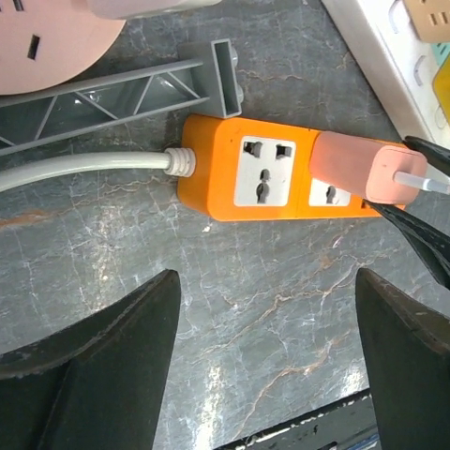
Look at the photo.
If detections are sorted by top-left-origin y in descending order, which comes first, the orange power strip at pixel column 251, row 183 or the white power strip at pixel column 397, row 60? the orange power strip
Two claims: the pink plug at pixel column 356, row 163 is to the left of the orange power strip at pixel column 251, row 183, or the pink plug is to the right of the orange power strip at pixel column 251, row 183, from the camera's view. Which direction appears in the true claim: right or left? right
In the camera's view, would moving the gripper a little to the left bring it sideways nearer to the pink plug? no
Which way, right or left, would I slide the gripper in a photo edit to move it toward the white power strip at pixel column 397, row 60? right
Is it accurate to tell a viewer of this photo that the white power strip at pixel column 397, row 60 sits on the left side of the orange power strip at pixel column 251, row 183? no
